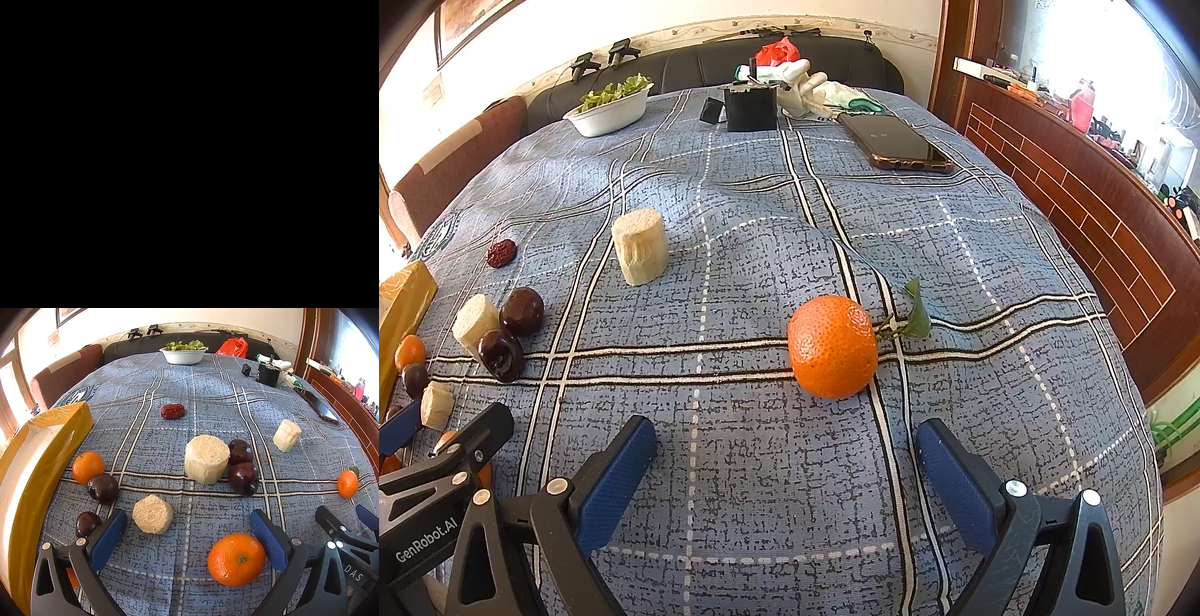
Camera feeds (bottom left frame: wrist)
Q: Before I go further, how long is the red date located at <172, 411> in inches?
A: Approximately 1.3 inches.
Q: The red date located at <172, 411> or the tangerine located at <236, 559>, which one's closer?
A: Should be the tangerine.
